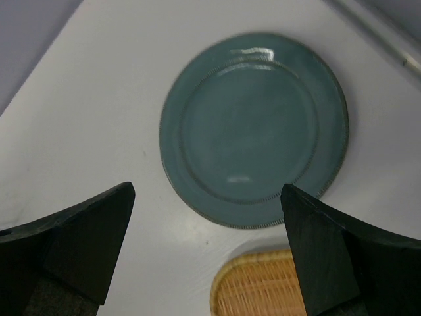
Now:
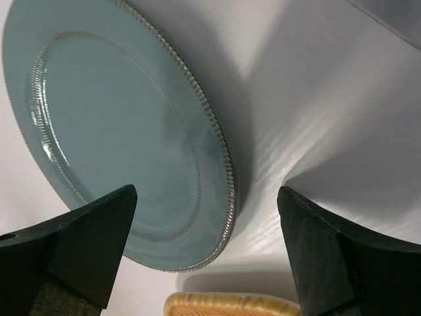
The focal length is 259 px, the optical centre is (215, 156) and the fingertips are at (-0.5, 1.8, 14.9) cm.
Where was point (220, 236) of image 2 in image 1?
[318, 192]
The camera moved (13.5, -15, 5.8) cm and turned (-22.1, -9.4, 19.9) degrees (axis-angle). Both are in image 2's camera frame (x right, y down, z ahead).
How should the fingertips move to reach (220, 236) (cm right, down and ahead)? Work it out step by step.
In image 1: (318, 192)
Lens distortion: small
Corrected for the turn = (318, 192) rotated by (22.1, 9.4, -19.9) degrees = (366, 39)
Disparity in y = 39 - 236 = -197 px
Pixels from centre = 39 - 156 = -117 px
Depth = (focal length * move down - pixels from centre * move ahead) / disparity = (259 * (-15) - (-117) * 5.8) / (-197) = (-3885 - (-678.6)) / (-197) = -3206.4 / (-197) = 16.3 cm
Right of the camera = (x - centre x) * depth / focal length = (220 - 215) * 16.3 / 259 = 0.3 cm
Down from the camera = (y - centre y) * depth / focal length = (236 - 156) * 16.3 / 259 = 5.0 cm
Offset = (right, down, depth) - fingertips = (0.3, 5.0, 16.3) - (-0.5, 1.8, 14.9) = (0.8, 3.2, 1.4) cm
Between the fingers? no
